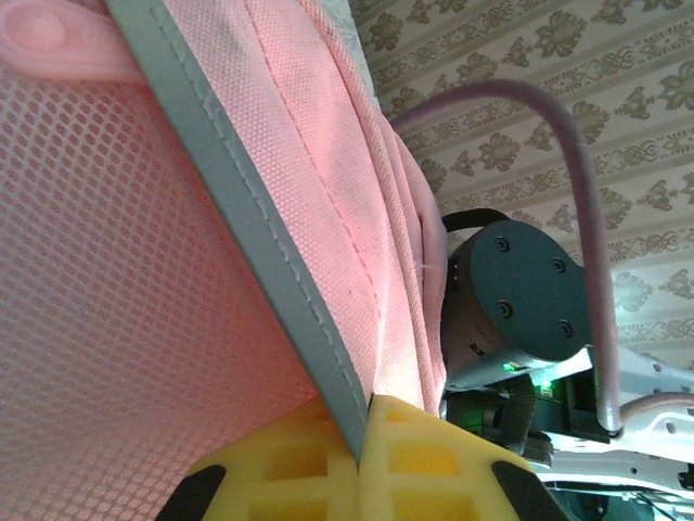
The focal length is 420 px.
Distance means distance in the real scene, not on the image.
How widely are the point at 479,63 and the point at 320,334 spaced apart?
770 mm

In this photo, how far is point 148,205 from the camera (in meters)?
0.089

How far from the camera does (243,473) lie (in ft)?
0.203

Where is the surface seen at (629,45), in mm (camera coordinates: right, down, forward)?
(406, -314, 608)

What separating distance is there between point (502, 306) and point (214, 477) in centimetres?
11.3

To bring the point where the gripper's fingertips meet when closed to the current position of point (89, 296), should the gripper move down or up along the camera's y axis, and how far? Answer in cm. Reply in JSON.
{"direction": "up", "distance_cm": 2.7}

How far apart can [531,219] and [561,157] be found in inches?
4.39

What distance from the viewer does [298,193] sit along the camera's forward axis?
92 mm

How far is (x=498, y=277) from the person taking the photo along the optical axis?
150mm

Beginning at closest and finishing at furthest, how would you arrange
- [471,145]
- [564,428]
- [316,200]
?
[316,200], [564,428], [471,145]

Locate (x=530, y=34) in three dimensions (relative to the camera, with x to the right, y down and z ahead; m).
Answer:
(0.288, -0.363, 0.669)

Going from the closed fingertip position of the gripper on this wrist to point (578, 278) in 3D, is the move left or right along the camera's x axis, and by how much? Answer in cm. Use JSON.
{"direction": "right", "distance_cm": 8.9}

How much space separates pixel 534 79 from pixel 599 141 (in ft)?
0.470

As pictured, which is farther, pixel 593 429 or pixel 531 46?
pixel 531 46

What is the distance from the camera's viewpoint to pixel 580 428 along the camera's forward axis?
0.216 metres

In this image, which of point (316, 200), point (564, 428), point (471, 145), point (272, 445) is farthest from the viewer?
point (471, 145)

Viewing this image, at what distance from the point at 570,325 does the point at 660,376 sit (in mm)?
141

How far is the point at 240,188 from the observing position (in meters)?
0.070

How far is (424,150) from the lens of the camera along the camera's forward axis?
0.807 metres

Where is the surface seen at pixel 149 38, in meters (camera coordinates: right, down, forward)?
(-0.033, -0.037, 0.069)

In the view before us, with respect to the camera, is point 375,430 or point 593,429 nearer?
point 375,430

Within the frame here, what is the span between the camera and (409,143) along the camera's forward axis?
82.1 cm

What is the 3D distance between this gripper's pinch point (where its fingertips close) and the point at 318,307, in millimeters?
34

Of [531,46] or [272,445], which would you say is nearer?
[272,445]

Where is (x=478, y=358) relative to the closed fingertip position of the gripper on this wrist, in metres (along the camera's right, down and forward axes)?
(0.044, 0.001, 0.059)

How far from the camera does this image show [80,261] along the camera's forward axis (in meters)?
0.087

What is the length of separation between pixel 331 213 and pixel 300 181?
11 millimetres
